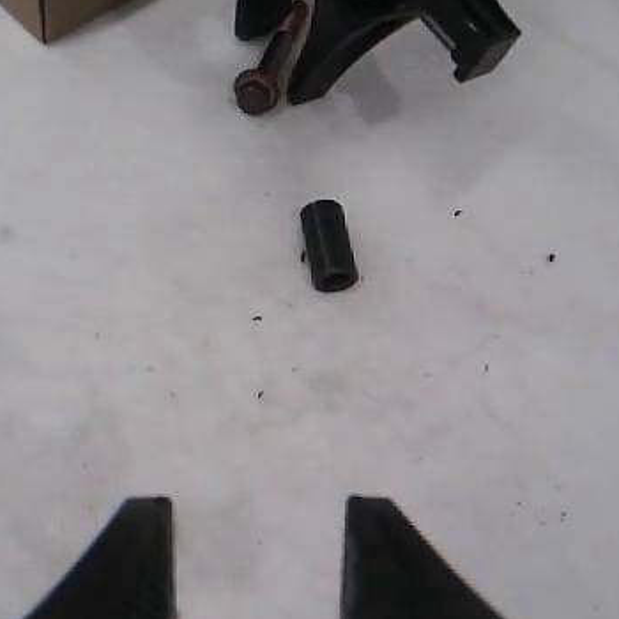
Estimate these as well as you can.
Operator: The black sleeve — how wide is it in reality (cm)? Answer in a sentence.
Robot: The breadth of the black sleeve is about 1.7 centimetres.
Operator: What's the biggest dimension of the black sleeve (cm)? Answer in a sentence.
Robot: Measured end to end, the black sleeve is approximately 3.6 centimetres.
